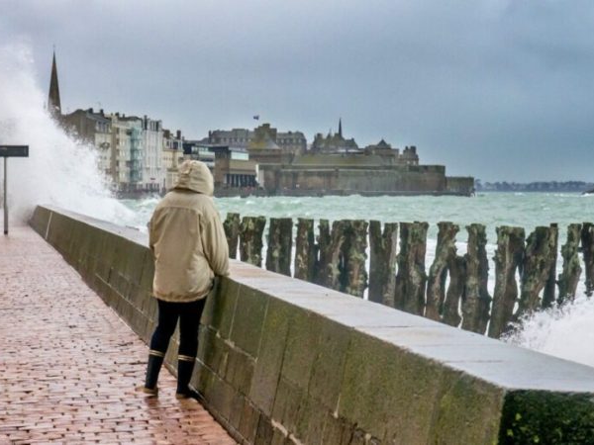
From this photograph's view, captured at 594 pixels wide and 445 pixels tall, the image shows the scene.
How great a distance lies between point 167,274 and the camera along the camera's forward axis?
7602mm

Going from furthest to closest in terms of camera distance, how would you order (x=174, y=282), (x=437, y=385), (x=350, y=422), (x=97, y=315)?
1. (x=97, y=315)
2. (x=174, y=282)
3. (x=350, y=422)
4. (x=437, y=385)

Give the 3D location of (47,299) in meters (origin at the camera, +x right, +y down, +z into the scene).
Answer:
(-3.27, 1.00, 15.37)

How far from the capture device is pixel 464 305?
22377 millimetres

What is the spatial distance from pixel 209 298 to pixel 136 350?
2.60 meters

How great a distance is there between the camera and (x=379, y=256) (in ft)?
83.3

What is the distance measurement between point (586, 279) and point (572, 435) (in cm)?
2265

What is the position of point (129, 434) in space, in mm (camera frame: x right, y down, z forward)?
(-970, 1228, 6794)

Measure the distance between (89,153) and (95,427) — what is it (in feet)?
172

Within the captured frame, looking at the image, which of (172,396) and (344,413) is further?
(172,396)

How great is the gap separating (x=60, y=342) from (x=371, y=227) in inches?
600

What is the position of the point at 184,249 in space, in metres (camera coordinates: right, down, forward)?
(-0.72, 0.17, 7.53)

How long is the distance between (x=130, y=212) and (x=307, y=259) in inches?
1318

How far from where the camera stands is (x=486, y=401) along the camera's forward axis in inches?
134

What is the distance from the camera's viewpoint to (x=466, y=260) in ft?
75.3

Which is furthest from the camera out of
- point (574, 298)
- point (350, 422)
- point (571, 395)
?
point (574, 298)

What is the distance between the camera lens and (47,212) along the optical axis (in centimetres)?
3379

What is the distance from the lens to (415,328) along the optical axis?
480 centimetres

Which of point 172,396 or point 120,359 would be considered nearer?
point 172,396

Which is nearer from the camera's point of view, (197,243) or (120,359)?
(197,243)

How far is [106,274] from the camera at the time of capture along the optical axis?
587 inches

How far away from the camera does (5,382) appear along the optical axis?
865 centimetres

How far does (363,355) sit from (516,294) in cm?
1799
